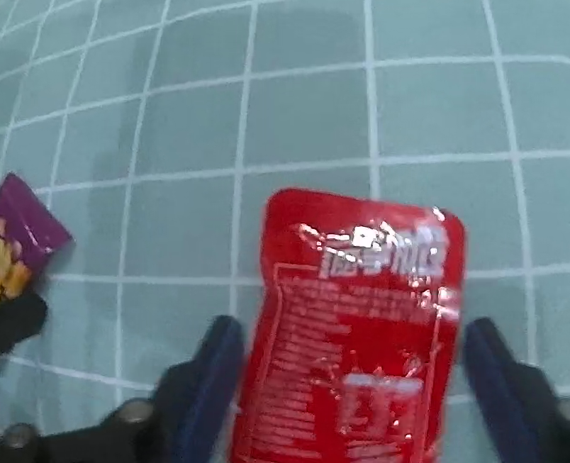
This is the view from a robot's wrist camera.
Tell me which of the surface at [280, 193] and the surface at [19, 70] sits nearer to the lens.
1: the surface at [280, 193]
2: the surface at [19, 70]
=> 1
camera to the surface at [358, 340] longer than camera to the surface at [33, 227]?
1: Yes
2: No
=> 2
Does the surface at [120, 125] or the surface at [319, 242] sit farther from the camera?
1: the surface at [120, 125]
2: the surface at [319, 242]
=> 1
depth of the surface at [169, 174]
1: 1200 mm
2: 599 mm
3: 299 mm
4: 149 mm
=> 4
